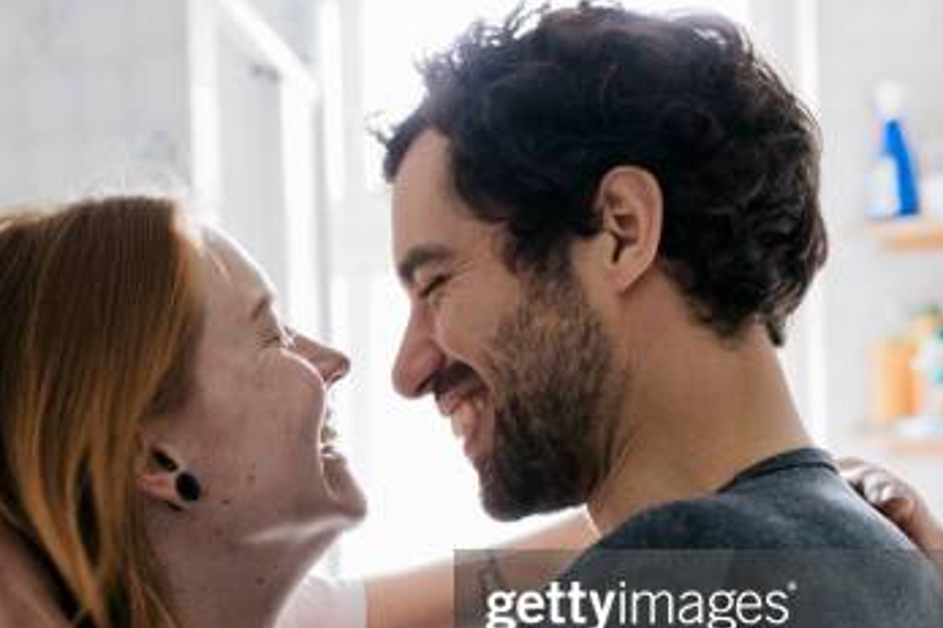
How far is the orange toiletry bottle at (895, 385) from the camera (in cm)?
284.2
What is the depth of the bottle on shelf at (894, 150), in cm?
280.7
